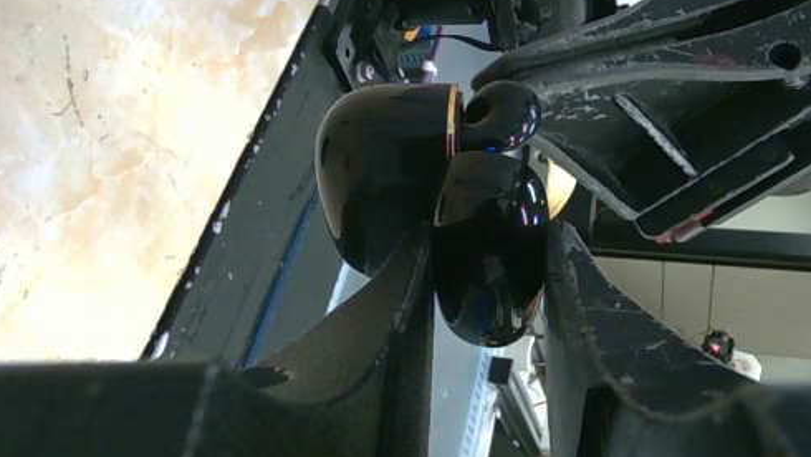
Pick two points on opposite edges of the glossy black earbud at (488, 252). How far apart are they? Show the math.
Real size ≈ 3.7 cm
Edges: (482, 345), (495, 155)
Size in pixels = sqrt((495 - 482)^2 + (345 - 155)^2) = 190 px
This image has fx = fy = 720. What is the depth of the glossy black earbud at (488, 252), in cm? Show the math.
Distance from the camera = focal length * real size / size in pixels = 720 * 3.7 / 190 = 14.0 cm
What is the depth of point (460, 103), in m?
0.15
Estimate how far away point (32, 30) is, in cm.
23.0
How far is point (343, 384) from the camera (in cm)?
7.1
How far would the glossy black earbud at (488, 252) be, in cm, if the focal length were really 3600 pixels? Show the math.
Distance from the camera = focal length * real size / size in pixels = 3600 * 3.7 / 190 = 70.1 cm
